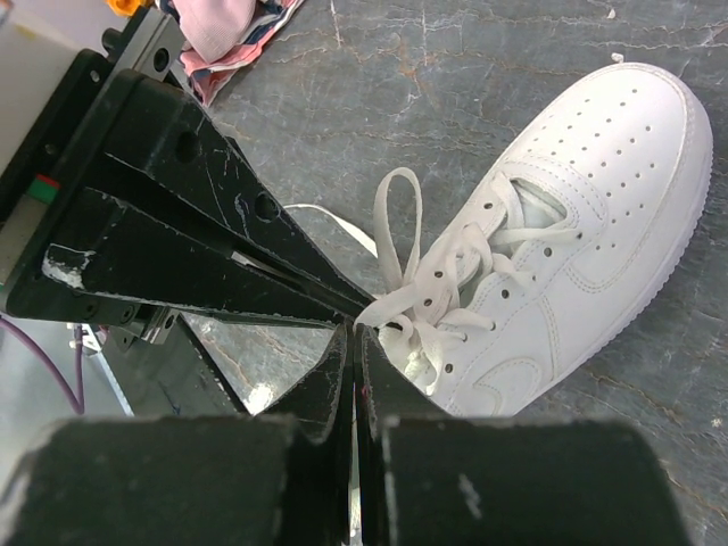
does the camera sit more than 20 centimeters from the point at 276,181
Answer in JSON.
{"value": true}
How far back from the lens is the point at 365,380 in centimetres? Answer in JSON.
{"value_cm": 10}
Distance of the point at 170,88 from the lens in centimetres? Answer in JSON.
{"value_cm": 10}
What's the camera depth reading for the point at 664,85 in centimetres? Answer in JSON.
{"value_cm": 19}
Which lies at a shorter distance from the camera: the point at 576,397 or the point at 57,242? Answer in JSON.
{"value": "point at 57,242"}
